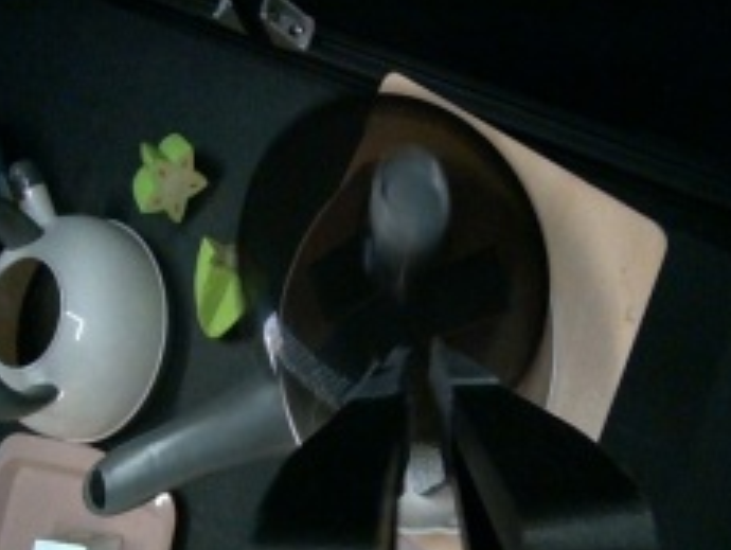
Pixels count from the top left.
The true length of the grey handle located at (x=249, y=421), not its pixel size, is 8.6 cm.
